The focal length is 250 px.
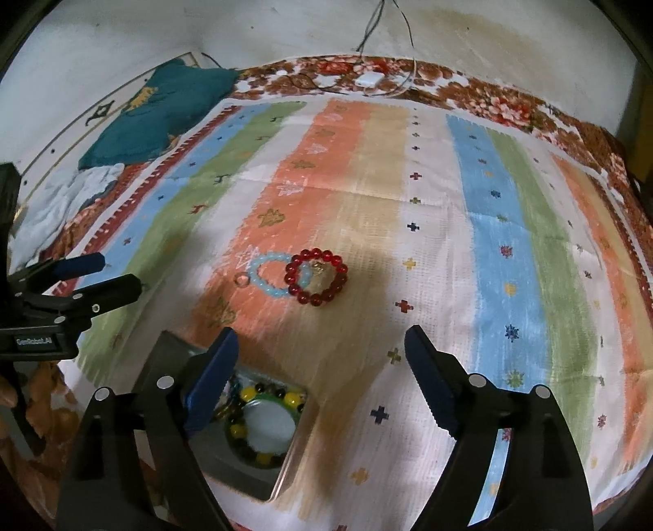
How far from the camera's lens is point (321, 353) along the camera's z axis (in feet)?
0.77

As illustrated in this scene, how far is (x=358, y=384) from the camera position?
210 mm

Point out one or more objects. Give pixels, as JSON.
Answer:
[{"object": "pale blue bead bracelet", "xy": [265, 274]}, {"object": "red bead bracelet", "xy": [316, 278]}, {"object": "shallow box", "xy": [292, 458]}, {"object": "small ring", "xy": [242, 280]}, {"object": "yellow-and-dark bead bracelet", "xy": [247, 394]}]

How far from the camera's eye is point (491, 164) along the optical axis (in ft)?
1.29

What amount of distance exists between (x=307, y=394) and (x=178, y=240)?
1.007 feet

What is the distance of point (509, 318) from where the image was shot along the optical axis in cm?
22.9

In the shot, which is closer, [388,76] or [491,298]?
[491,298]

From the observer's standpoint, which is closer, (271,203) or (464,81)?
(271,203)

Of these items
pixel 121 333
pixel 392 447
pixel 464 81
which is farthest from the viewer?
pixel 464 81

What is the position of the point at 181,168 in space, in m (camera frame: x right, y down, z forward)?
(-0.329, -0.226, 0.471)

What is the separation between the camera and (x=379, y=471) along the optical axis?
0.15 m

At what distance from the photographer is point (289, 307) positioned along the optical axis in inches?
10.40

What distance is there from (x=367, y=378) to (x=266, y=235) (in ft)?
0.72

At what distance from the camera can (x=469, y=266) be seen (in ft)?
0.89

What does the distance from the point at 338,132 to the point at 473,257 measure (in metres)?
0.38

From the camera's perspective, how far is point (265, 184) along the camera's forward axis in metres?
0.39

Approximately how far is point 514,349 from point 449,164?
33.5 cm

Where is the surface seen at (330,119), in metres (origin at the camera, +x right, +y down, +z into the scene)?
(0.012, -0.348, 0.517)
